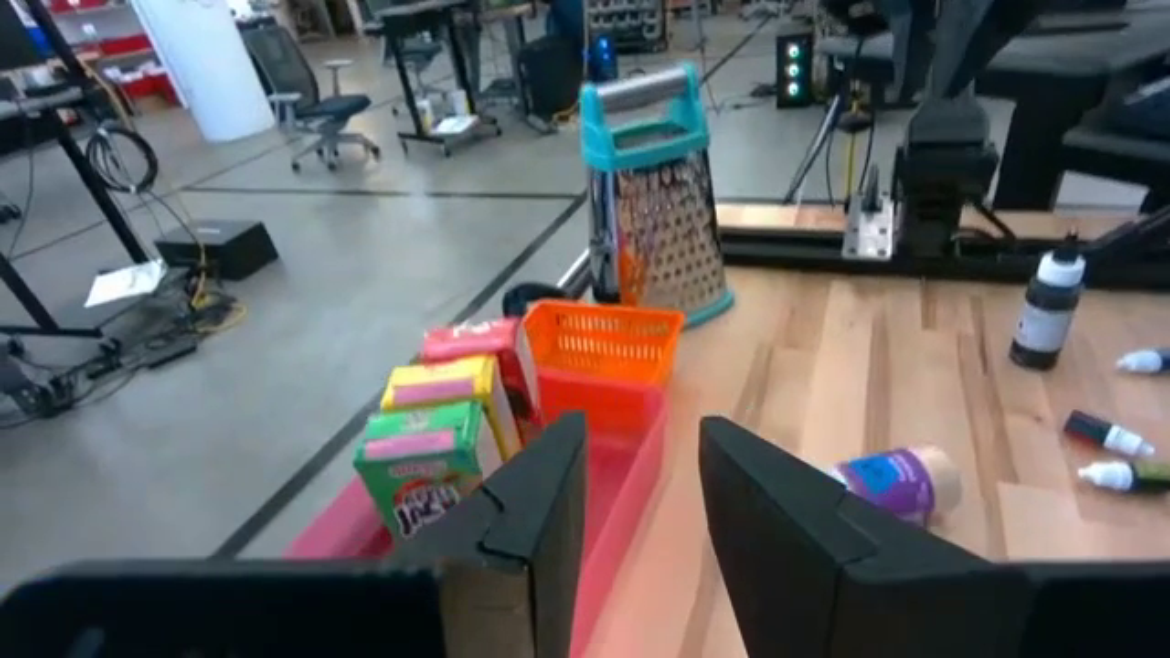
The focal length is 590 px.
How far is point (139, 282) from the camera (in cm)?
279.7
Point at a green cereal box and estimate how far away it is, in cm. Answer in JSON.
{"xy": [428, 454], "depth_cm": 34.0}
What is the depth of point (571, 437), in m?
0.093
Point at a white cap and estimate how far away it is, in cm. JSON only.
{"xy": [1110, 474], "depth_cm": 38.7}
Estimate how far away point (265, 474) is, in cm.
180.3
